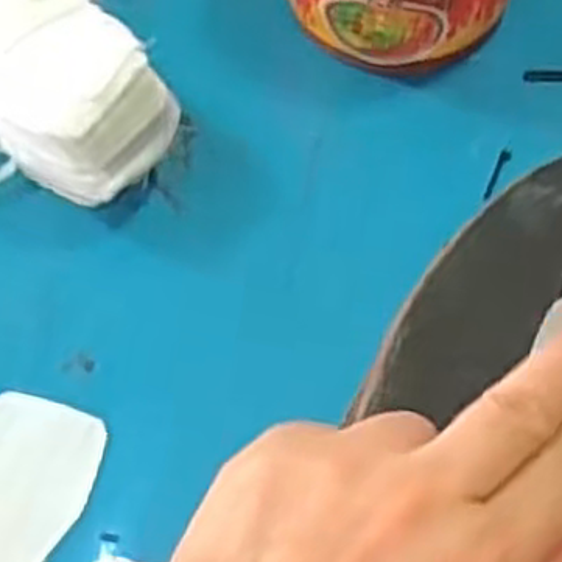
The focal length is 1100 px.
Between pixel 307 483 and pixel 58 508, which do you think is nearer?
pixel 307 483

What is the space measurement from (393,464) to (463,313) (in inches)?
3.33

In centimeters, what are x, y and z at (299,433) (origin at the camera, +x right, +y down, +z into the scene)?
(0.5, 3.8, 27.4)

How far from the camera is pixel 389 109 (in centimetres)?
46.2

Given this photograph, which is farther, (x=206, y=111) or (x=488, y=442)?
(x=206, y=111)

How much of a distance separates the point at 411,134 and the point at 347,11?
5.6 centimetres

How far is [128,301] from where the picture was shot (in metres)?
0.419

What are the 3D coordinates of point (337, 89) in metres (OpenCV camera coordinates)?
(0.024, -0.081, 0.471)

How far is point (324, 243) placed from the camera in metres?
0.428

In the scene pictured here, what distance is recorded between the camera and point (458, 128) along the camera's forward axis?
1.478 ft

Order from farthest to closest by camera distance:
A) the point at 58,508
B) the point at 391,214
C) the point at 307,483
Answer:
the point at 391,214 → the point at 58,508 → the point at 307,483

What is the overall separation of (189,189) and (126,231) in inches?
1.19

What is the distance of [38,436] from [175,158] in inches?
4.94

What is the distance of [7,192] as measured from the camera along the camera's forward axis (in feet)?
1.451

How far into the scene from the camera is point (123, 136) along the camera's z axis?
1.306ft

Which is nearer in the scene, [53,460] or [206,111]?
[53,460]

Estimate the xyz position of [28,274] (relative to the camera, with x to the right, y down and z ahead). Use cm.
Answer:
(-9.4, -0.2, 42.7)

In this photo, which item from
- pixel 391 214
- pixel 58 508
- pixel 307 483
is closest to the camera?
pixel 307 483

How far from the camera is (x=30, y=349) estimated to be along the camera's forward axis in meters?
0.412

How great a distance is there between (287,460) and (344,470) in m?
0.015

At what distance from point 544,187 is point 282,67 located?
0.159 metres

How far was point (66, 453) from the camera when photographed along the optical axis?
0.391 m

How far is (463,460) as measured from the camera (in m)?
0.263
